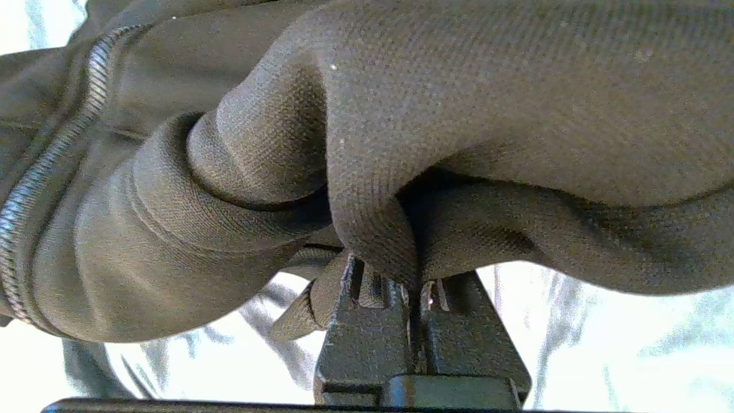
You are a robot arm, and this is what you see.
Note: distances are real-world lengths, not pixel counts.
The straight-line distance between point (303,346) and point (62,368) is 35.1cm.
Of point (65,376) and point (512,314), the lower depth value goes to point (512,314).
The distance from the camera to point (92,383) is 44.6cm.
